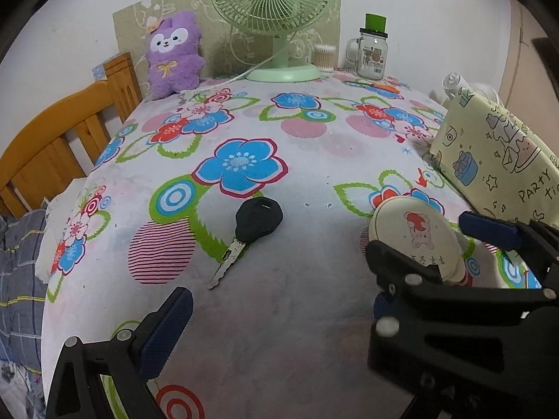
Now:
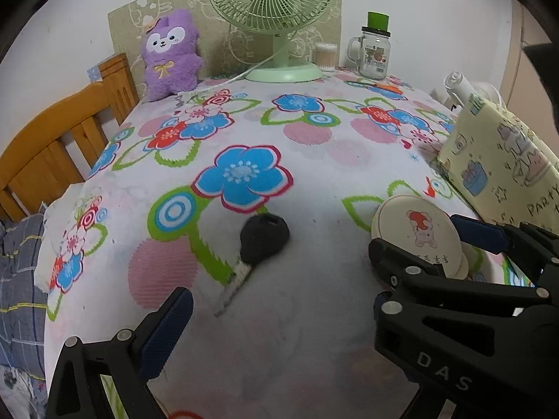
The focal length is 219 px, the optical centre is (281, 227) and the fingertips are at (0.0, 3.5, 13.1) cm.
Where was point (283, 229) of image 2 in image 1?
[277, 211]
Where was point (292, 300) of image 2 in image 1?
[285, 275]
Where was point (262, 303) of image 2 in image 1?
[255, 278]
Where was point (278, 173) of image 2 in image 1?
[274, 163]
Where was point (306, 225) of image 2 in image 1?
[298, 208]
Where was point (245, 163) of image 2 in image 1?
[243, 154]
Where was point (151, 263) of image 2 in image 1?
[152, 243]
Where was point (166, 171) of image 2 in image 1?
[168, 162]
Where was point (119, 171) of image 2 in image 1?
[123, 163]
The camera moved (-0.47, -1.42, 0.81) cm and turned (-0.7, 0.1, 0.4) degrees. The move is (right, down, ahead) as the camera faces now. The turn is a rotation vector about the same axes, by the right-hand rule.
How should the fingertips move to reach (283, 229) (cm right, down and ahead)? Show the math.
Match in image 1: (277, 211)
Lens distortion: small
Corrected for the turn = (277, 211) rotated by (0.7, -0.1, -0.4) degrees = (276, 208)
Shift in y = 208 − 229 = -21 px
Pixels from centre = 208 − 227 = -19 px
Depth = (focal length × move down − pixels from centre × move ahead) ÷ shift = (219 × (-1.42) − (-19) × 0.81) ÷ (-21) = (-310.98 − (-15.39)) ÷ (-21) = -295.59 ÷ (-21) = 14.1 cm
Right of the camera = (x − centre x) × depth ÷ focal length = (283 − 281) × 14.1 ÷ 219 = 0.1 cm
Down from the camera = (y − centre y) × depth ÷ focal length = (229 − 227) × 14.1 ÷ 219 = 0.1 cm
Offset = (right, down, depth) − fingertips = (0.1, 0.1, 14.1) − (0.0, 3.5, 13.1) = (0.1, -3.4, 1.0) cm
Would the fingertips close on that exact spot? no
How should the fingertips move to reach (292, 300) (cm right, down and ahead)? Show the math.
Match in image 1: (285, 275)
Lens distortion: small
Corrected for the turn = (285, 275) rotated by (0.7, -0.1, -0.4) degrees = (285, 272)
Shift in y = 272 − 300 = -28 px
Pixels from centre = 272 − 227 = 45 px
Depth = (focal length × move down − pixels from centre × move ahead) ÷ shift = (219 × (-1.42) − 45 × 0.81) ÷ (-28) = (-310.98 − 36.45) ÷ (-28) = -347.43 ÷ (-28) = 12.4 cm
Right of the camera ≈ 0.6 cm
Down from the camera ≈ 4.3 cm
Offset = (right, down, depth) − fingertips = (0.6, 4.3, 12.4) − (0.0, 3.5, 13.1) = (0.6, 0.8, -0.7) cm
Would the fingertips close on that exact spot? yes
